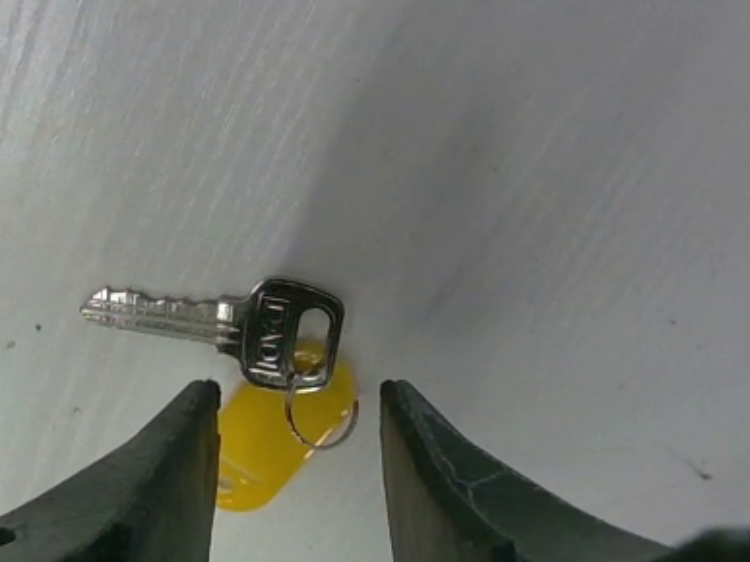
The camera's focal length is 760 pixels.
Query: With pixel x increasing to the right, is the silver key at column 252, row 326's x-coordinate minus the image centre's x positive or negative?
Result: negative
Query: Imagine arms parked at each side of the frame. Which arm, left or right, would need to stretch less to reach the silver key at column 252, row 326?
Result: left
